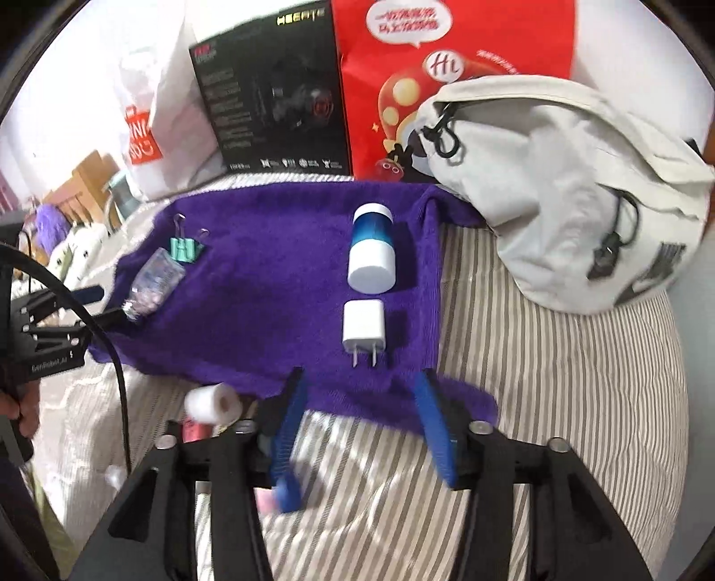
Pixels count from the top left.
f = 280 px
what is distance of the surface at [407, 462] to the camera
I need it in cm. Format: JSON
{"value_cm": 15.2}
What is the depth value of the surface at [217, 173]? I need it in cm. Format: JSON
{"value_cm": 36.4}
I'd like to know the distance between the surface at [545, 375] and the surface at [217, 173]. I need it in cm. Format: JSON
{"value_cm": 50.0}
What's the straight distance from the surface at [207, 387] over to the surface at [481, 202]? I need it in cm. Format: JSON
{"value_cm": 23.0}
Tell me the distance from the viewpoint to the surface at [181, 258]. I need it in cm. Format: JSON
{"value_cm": 25.9}
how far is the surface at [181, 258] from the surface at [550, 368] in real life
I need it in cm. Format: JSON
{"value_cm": 37.6}
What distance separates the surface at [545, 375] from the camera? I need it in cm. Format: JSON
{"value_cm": 17.3}
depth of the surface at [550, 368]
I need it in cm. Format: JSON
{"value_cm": 17.6}
